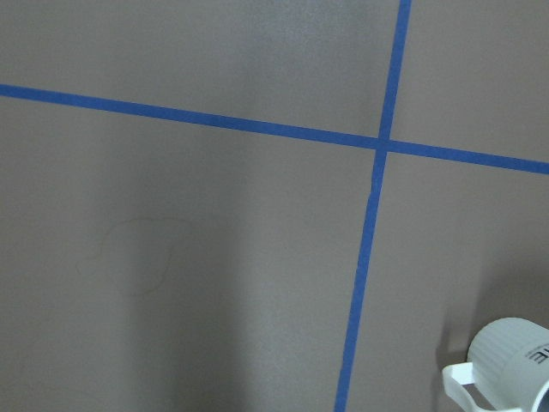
The spot at pixel (58,213) is at a depth of 34.6 cm.
The distance from the camera to the spot at pixel (28,265) comes out to 34.8 cm.
Between the spot at pixel (503,343) and the spot at pixel (348,389), the distance is 13.4 cm.
The image puts the spot at pixel (348,389) at a depth of 35.1 cm.
The estimated depth of the spot at pixel (503,343) from the camera is 31.6 cm.
